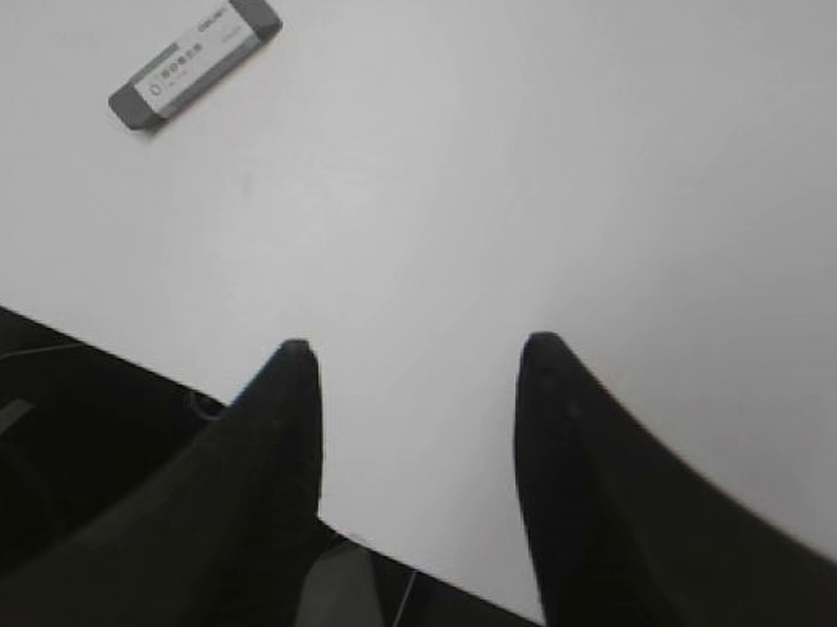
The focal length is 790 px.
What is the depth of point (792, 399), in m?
0.256
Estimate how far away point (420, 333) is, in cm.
26.4
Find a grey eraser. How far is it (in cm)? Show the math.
Position in the image: (193, 63)
Opposite edges: (121, 120), (267, 3)
Size in pixels = sqrt((267 - 121)**2 + (120 - 3)**2) = 187 px
Actual size ~ 6.4 cm
Depth = focal length * actual size / size in pixels = 790 * 6.4 / 187 = 27.0 cm
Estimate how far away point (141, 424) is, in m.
0.272
